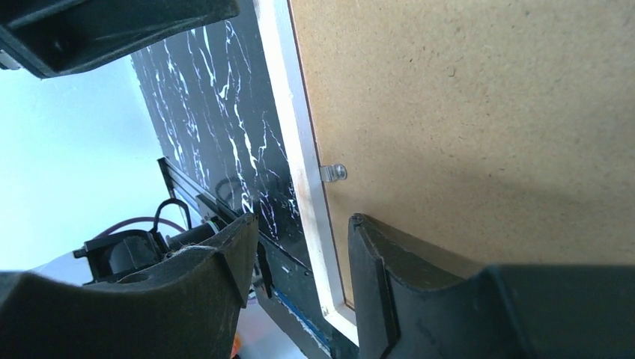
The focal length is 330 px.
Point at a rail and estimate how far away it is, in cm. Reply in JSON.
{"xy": [288, 97], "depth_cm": 14.8}
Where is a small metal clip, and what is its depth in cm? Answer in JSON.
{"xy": [335, 173], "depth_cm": 15.4}
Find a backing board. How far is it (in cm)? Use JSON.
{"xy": [487, 112], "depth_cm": 8.6}
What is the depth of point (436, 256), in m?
0.120
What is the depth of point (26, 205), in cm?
51.5
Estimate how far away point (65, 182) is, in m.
0.539
